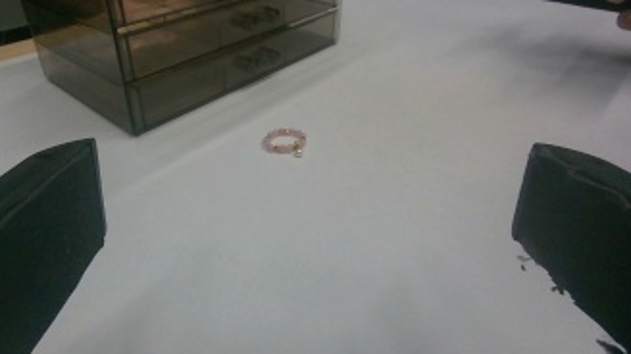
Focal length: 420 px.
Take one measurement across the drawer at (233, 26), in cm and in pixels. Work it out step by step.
Physical span: about 2.7 cm
Opposite edges: (227, 7), (238, 41)
Span in pixels = sqrt((238 - 227)^2 + (41 - 7)^2) = 36 px
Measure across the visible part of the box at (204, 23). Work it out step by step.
Physical span: about 26.3 cm
Opposite edges: (36, 43), (340, 8)
Span in pixels = sqrt((340 - 36)^2 + (43 - 8)^2) = 306 px
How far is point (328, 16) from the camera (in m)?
0.394
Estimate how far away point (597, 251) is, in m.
0.069
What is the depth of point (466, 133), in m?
0.288
